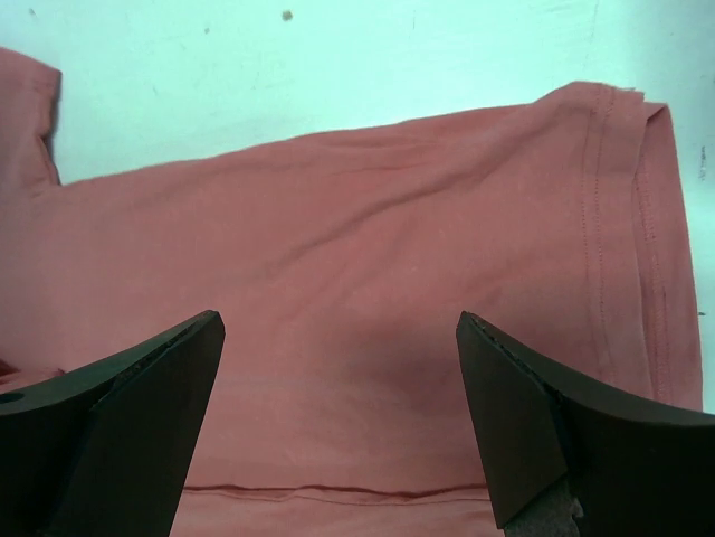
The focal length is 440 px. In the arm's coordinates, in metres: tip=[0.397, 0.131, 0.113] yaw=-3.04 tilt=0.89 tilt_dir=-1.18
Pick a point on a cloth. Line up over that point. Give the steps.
Cloth: pixel (339, 248)
Where the gripper would land: (404, 297)
Gap right in the image ~ -0.037 m
Gap up in the image ~ 0.027 m
Image right, in the arm's axes = (cos(yaw), sin(yaw)) = (cos(-3.04), sin(-3.04)) = (-0.995, -0.101)
Image up, in the arm's axes = (-sin(yaw), cos(yaw)) = (0.101, -0.995)
Move = gap right * image right + gap up * image up = -0.037 * (-0.995, -0.101) + 0.027 * (0.101, -0.995) = (0.040, -0.023) m
Target = tip + move = (0.397, 0.131) + (0.040, -0.023) = (0.437, 0.108) m
Distance to move = sqrt(0.040**2 + (-0.023)**2) = 0.046 m
Lined up before the move (within 0.02 m)? 0.046 >= 0.02, so no
